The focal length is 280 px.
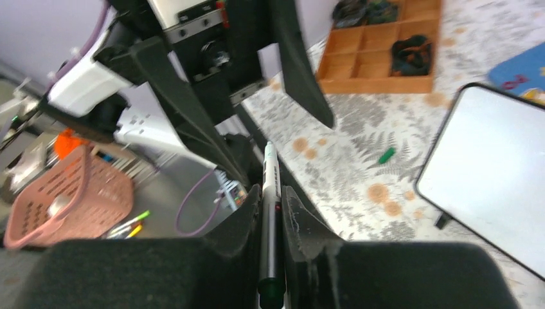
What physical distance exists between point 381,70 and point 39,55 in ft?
2.460

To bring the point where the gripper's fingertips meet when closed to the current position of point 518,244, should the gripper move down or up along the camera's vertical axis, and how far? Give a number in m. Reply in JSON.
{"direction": "down", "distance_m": 0.103}

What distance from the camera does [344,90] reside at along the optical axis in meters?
0.675

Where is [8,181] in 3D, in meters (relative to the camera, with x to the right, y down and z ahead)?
(-1.307, 0.115, 1.346)

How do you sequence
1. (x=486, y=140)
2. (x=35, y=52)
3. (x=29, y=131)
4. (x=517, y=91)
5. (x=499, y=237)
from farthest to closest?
(x=29, y=131) > (x=35, y=52) > (x=517, y=91) > (x=499, y=237) > (x=486, y=140)

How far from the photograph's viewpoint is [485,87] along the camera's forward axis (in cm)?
35.3

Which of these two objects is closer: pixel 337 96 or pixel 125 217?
pixel 337 96

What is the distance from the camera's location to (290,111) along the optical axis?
0.735 metres

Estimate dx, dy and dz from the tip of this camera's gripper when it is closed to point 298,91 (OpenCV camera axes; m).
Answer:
(0.022, -0.079, 0.104)

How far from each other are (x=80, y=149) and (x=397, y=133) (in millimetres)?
838

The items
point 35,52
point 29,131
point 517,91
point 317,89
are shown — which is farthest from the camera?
point 29,131

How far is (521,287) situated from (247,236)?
1.671ft

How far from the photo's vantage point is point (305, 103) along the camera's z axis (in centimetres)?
25.5

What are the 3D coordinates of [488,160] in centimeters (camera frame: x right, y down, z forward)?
(29.0, 0.4, 37.4)

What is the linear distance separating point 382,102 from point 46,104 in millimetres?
637

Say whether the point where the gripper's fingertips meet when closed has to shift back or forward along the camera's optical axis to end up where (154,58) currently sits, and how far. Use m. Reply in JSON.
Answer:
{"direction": "forward", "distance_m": 0.039}

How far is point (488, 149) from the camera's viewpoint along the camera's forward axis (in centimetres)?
37.0

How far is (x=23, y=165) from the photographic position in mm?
1122

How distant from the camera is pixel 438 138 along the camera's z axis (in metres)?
0.425

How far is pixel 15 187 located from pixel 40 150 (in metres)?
0.182

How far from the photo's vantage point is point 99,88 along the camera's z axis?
393 millimetres

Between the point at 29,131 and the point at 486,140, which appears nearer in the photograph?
the point at 486,140

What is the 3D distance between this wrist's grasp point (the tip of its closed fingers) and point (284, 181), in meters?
0.497

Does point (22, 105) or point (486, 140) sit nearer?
point (486, 140)

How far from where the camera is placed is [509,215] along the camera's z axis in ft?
1.236

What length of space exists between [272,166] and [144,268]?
0.147 metres

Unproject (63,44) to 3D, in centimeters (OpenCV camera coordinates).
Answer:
(-44.5, -23.7, 57.6)
